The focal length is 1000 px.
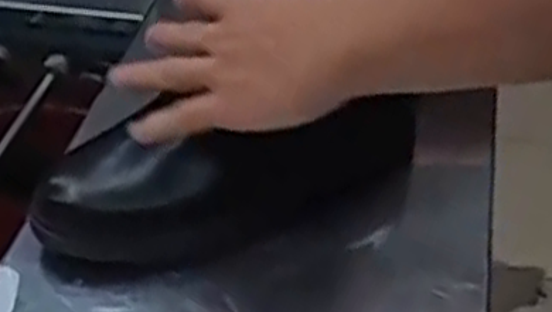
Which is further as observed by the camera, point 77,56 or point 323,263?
point 77,56

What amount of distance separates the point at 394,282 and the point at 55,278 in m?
0.209

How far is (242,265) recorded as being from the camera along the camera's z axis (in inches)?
24.37

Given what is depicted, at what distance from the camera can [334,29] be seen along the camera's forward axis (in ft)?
1.600

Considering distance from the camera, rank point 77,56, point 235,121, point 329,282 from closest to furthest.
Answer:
point 235,121
point 329,282
point 77,56

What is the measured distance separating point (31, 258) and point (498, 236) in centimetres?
108.9

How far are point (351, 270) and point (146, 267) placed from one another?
127mm

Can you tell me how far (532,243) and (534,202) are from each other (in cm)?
7.1

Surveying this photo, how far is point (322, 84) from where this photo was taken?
50.7cm

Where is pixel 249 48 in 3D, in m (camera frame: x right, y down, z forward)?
(-0.014, -0.059, 0.546)

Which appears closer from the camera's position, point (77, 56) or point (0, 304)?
point (0, 304)

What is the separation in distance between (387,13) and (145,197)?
0.223 meters

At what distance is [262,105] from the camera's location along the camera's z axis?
54.0cm

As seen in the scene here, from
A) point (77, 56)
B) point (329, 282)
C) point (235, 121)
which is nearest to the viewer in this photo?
point (235, 121)

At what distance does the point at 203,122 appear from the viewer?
1.832 feet

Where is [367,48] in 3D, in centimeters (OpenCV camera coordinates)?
(4.3, -5.1, 47.3)

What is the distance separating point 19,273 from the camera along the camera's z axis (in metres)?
0.616

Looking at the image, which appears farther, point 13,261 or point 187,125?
point 13,261

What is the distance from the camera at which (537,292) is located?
1.629m

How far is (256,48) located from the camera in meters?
0.540

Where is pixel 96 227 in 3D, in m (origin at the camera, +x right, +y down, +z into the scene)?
(-0.110, 0.044, 0.614)

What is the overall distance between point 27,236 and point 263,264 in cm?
15.1

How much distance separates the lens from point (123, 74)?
1.967ft
